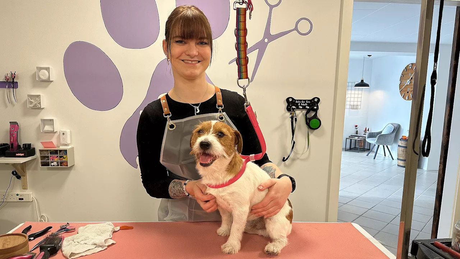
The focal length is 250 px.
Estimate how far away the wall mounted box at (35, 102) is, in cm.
183.7
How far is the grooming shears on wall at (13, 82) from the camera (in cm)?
182.0
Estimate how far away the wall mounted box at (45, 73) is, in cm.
181.5
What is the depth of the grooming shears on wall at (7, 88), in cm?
181.9
